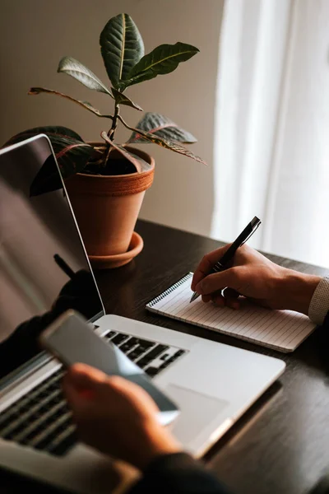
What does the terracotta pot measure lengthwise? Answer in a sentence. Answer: The object referred to as the terracotta pot is roughly 14 centimetres long.
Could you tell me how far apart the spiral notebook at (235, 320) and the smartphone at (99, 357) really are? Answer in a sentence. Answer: The estimated distance from the smartphone at (99, 357) to the spiral notebook at (235, 320) is 27 centimetres.
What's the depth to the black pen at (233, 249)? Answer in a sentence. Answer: The black pen at (233, 249) sits 124 centimetres from the camera.
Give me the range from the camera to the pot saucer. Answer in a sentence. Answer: The pot saucer appears at a camera distance of 132 centimetres.
